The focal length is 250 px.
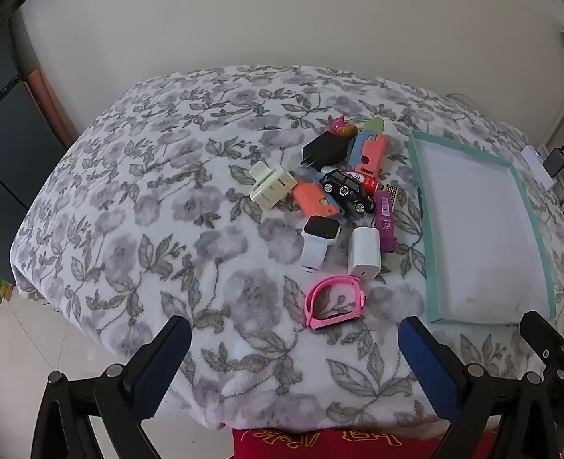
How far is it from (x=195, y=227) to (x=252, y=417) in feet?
0.74

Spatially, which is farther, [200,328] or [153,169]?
[153,169]

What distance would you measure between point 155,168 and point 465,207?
0.49 m

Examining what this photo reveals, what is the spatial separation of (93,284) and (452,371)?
0.39 meters

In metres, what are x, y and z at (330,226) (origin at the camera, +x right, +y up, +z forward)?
(0.047, 0.003, 0.236)

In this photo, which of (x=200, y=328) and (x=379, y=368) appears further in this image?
(x=200, y=328)

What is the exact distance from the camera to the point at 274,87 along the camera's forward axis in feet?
1.56

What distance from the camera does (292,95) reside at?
1.485 feet

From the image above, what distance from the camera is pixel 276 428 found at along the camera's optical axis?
0.545ft

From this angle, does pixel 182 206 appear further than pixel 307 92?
No

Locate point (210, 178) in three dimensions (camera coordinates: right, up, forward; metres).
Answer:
(-0.103, 0.074, 0.339)

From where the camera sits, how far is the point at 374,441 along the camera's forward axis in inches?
4.91

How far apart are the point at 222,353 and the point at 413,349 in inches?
7.52

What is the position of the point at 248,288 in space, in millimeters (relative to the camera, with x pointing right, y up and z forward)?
(-36, -62, 251)

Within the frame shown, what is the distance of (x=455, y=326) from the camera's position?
20.7 centimetres

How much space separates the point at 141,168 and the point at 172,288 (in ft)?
0.80

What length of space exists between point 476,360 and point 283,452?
0.745 ft

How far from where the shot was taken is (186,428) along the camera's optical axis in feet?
0.61

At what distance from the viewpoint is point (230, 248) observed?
27.8 cm

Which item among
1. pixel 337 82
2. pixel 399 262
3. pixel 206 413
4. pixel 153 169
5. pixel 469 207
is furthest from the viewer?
pixel 337 82

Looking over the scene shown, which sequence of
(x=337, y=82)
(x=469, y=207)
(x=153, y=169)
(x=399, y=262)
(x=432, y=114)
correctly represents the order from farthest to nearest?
(x=337, y=82) > (x=432, y=114) > (x=153, y=169) > (x=469, y=207) > (x=399, y=262)

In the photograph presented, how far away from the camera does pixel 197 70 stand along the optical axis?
59.4cm

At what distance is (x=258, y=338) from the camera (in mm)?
220
